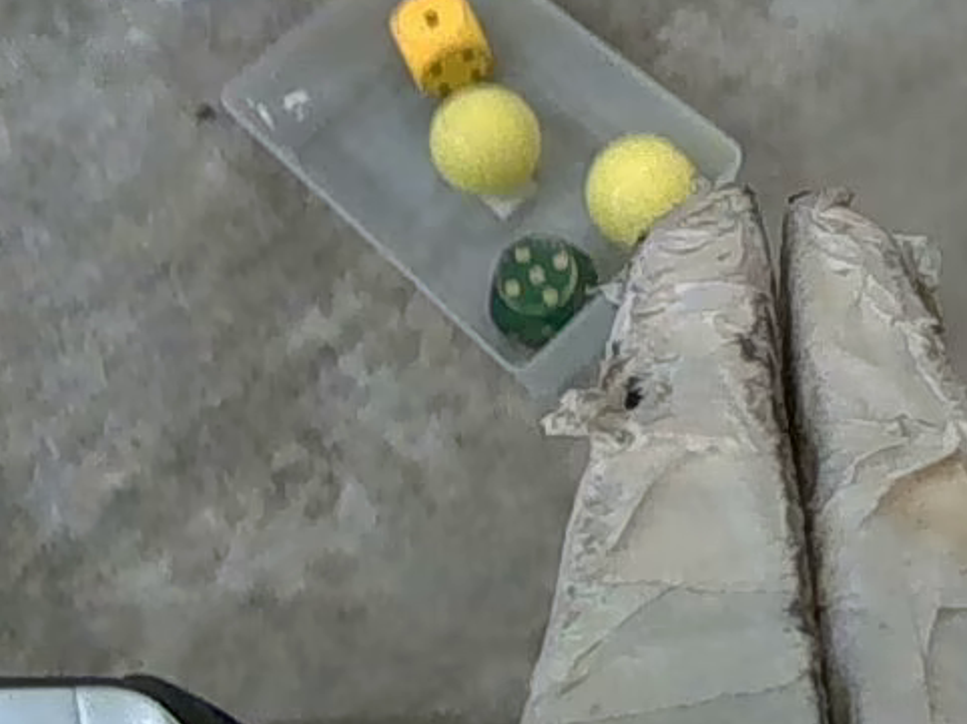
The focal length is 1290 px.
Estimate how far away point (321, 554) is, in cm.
73.0
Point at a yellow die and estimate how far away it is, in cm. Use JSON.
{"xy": [436, 29], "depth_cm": 80.0}
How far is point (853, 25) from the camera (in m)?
0.84
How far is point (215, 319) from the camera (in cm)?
79.4
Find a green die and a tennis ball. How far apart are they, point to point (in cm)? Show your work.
Green die: at (542, 269), depth ≈ 72.6 cm
Tennis ball: at (622, 179), depth ≈ 74.1 cm
Gap across the image ≈ 6.9 cm
Depth gap = 74.1 − 72.6 = 1.5 cm
Distance = √(gap across the image² + depth gap²) = √(6.9² + 1.5²) = 7.1 cm
